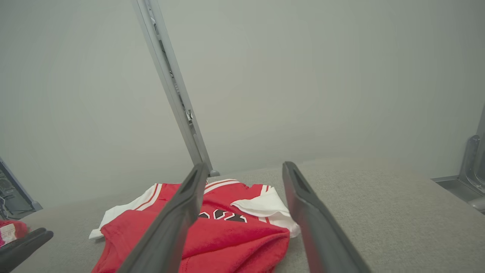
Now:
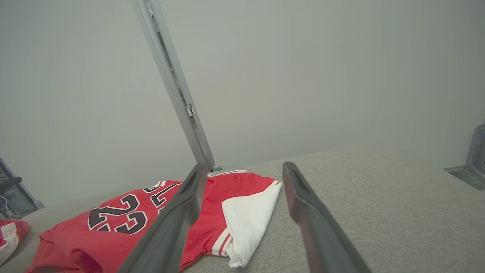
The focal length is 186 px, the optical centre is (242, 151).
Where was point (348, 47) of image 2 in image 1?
[343, 58]
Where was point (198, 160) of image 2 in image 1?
[196, 163]
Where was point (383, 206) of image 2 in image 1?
[370, 215]
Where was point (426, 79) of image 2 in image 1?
[420, 90]
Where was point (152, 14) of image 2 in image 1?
[154, 22]
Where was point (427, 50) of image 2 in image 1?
[421, 63]
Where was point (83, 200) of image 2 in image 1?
[81, 202]
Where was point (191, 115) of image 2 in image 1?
[190, 120]
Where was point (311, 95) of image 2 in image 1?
[307, 104]
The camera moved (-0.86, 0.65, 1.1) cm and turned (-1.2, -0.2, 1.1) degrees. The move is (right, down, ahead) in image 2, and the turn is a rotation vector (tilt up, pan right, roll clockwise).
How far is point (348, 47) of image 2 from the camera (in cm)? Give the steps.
Same point in image 1: (343, 58)
Lens distortion: small
Corrected for the turn = (343, 58) rotated by (1.2, 0.2, -1.1) degrees = (343, 51)
Disparity in x = 343 - 348 = -5 px, too small to triangulate
Depth by eye ~ 54.1 cm
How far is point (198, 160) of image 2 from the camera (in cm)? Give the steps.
Same point in image 1: (196, 163)
Lens distortion: small
Corrected for the turn = (196, 163) rotated by (1.2, 0.2, -1.1) degrees = (197, 160)
Disparity in x = 197 - 198 = -1 px, too small to triangulate
Depth by eye ~ 74.3 cm
